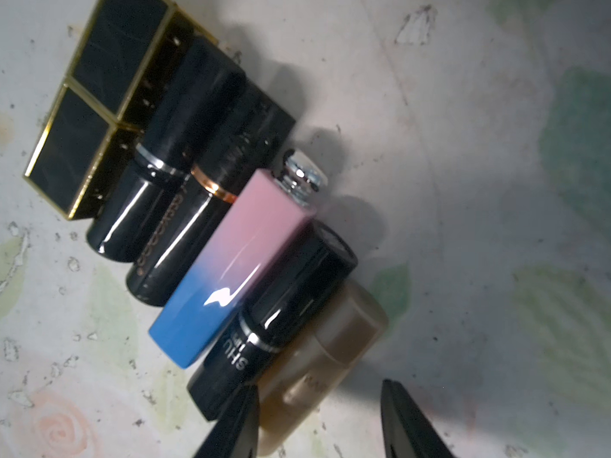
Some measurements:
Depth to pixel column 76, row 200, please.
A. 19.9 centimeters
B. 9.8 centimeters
B.
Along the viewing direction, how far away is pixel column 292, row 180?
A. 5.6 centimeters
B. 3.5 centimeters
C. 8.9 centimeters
C.
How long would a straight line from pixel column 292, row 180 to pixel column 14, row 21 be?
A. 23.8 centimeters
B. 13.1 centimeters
B.
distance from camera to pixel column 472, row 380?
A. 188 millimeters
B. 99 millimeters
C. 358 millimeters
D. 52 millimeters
B.
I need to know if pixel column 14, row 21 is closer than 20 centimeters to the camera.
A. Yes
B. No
A.
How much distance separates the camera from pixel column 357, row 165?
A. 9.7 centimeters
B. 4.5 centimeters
A.
